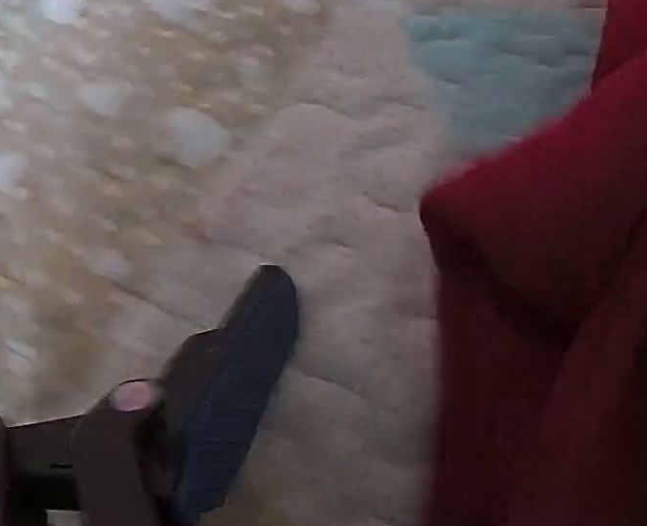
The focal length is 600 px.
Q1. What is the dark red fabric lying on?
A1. A pale patterned, quilted-looking cloth

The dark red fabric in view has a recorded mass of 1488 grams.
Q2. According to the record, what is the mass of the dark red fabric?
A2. Its recorded mass is 1488 grams.

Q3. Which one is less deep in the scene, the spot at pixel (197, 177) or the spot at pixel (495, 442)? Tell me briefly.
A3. The spot at pixel (495, 442).

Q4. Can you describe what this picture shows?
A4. A dark gripper finger reaches over a pale, patterned, quilted-looking cloth, with folded dark red fabric on the right.

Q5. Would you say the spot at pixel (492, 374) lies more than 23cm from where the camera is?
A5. no

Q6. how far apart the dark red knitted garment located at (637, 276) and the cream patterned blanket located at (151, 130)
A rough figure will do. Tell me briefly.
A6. Around 11cm.

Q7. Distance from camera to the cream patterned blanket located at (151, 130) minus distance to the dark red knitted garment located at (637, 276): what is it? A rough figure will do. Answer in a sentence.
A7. The gap is 3cm.

